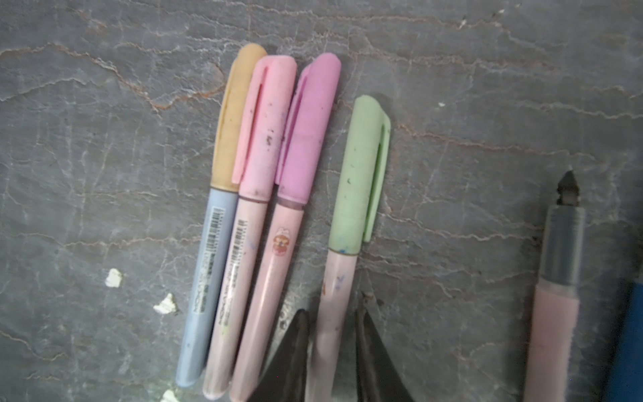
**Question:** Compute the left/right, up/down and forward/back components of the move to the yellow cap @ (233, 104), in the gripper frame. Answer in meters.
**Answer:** Measured from the fingertips in the gripper frame, the yellow cap @ (233, 104) lies 0.040 m left, 0.078 m up and 0.036 m forward.

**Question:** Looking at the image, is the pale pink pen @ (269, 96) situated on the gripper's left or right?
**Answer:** Left, that's it.

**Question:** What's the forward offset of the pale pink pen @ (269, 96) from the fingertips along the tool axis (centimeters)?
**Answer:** Roughly 3.5 cm.

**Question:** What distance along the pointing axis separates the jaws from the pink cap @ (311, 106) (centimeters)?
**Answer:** Something like 3.4 cm.

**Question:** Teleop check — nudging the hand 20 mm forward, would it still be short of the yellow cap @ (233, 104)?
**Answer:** Yep

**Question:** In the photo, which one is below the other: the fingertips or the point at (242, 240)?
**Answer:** In the photo, the fingertips are below the point at (242, 240).

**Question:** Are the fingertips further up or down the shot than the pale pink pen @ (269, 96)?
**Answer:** In the shot, the fingertips appear further down.

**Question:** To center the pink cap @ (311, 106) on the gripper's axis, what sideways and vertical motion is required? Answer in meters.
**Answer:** The sideways and vertical offset from the gripper's axis to the pink cap @ (311, 106) is 0.007 m left and 0.077 m up.

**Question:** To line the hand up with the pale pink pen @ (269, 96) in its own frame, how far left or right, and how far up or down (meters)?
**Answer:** The gripper should go 0.024 m left and 0.080 m up.

